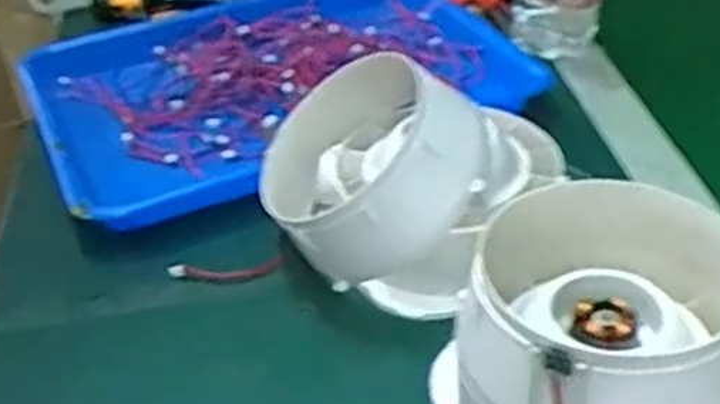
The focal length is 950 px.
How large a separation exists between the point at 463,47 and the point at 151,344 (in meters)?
0.34

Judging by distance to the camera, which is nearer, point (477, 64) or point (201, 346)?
point (201, 346)

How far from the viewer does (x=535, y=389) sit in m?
0.37

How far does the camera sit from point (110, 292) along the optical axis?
1.789 feet

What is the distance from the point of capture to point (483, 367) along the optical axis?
1.293 feet

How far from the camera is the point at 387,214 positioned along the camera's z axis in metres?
0.48

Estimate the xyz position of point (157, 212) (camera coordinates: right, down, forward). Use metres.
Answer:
(-0.122, 0.006, 0.574)

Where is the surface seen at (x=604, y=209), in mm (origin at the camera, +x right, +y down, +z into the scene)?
(112, 4, 437)

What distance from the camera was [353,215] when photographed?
0.48 meters

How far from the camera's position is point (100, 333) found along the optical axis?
1.701ft

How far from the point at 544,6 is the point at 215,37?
26.7cm

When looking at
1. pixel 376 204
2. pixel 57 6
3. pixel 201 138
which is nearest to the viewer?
pixel 376 204

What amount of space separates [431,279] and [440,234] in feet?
0.10

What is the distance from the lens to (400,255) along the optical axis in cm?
49.7

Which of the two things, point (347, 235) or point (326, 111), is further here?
point (326, 111)

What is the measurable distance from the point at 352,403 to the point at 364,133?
17.0cm

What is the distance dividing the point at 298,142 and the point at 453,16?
24.4cm

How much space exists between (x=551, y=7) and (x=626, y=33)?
6.67 inches

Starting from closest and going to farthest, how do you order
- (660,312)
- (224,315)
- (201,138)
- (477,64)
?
(660,312)
(224,315)
(201,138)
(477,64)

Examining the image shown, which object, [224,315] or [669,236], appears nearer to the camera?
[669,236]

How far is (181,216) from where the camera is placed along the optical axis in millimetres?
588

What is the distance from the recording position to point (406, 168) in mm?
477

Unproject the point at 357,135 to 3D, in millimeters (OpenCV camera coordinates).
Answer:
(-1, -39, 563)
